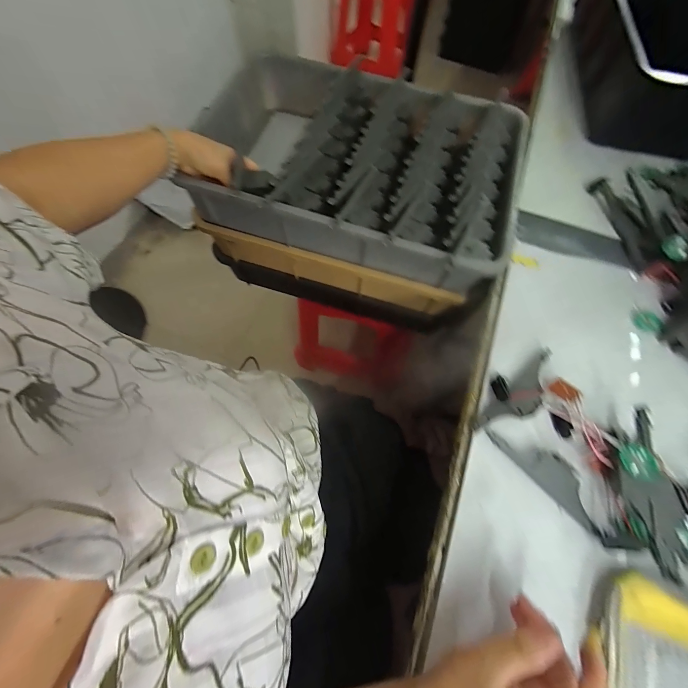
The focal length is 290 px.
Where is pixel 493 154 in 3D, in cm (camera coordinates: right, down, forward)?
(24.5, -31.0, 48.0)

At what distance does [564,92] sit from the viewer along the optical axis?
23.08 inches

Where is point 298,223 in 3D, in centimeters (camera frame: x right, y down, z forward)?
(-6.6, -17.7, 42.9)

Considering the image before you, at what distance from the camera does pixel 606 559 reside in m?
0.277

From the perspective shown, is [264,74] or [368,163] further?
[264,74]

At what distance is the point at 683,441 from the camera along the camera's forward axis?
1.089ft

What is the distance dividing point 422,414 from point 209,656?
1127 millimetres

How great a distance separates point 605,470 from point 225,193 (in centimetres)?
57.0

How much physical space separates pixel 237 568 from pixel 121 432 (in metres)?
0.095

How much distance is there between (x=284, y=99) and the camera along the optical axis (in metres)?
0.631

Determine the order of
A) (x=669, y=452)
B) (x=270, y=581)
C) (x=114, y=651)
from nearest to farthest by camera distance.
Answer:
1. (x=114, y=651)
2. (x=270, y=581)
3. (x=669, y=452)

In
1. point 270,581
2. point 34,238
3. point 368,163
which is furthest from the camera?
point 368,163

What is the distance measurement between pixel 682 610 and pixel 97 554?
0.461 m

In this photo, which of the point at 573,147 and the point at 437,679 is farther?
the point at 573,147

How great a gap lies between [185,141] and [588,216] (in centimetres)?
67.4

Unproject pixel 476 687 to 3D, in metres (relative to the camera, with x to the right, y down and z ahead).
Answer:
(0.091, 0.234, 0.200)

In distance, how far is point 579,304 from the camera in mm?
479

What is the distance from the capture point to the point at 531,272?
0.509 meters

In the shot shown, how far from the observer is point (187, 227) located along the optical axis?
1.356m

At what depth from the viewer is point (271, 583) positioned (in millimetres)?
176

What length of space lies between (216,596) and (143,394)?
4.38 inches

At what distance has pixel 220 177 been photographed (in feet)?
1.440
